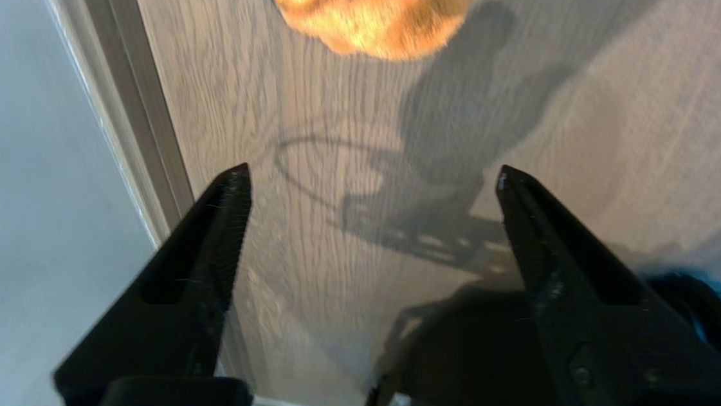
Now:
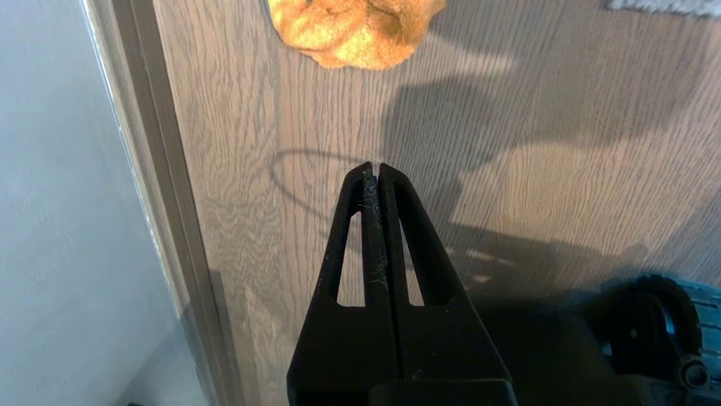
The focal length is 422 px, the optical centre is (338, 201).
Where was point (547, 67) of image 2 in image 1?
[598, 57]
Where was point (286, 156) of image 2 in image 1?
[291, 144]
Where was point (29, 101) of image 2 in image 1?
out of view
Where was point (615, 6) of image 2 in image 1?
out of view
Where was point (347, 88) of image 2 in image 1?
[361, 74]
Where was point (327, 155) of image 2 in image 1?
[336, 144]
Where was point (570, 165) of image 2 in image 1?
[609, 162]
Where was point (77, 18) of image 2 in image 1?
[34, 1]
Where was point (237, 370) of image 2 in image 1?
[242, 341]
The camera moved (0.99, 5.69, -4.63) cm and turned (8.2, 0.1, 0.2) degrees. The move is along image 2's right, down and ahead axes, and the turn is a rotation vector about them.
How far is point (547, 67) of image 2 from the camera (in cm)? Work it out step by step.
In image 1: (598, 57)
Lens distortion: small
Corrected for the turn = (598, 57) rotated by (-8.2, -0.1, -0.2) degrees = (587, 121)
Parallax in y = 121 - 67 = 54 px
Pixels from centre = 121 - 201 = -80 px
Depth = (focal length * move down - pixels from centre * move ahead) / parallax = (422 * 5.69 - (-80) * (-4.63)) / 54 = (2401.18 - 370.4) / 54 = 2030.78 / 54 = 37.6 cm
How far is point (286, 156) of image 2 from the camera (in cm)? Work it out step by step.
In image 1: (291, 144)
Lens distortion: small
Corrected for the turn = (291, 144) rotated by (-8.2, -0.1, -0.2) degrees = (291, 205)
Parallax in y = 205 - 156 = 49 px
Pixels from centre = 205 - 201 = 4 px
Depth = (focal length * move down - pixels from centre * move ahead) / parallax = (422 * 5.69 - 4 * (-4.63)) / 49 = (2401.18 - (-18.52)) / 49 = 2419.7 / 49 = 49.4 cm
